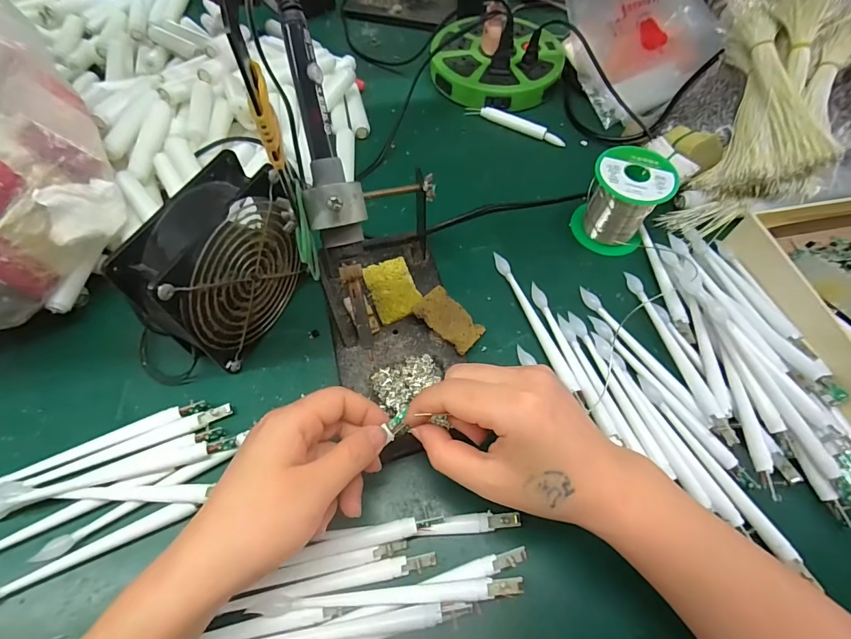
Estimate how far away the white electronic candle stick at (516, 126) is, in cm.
48.0
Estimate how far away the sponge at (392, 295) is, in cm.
35.6
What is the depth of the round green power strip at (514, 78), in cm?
51.1
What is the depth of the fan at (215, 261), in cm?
30.5
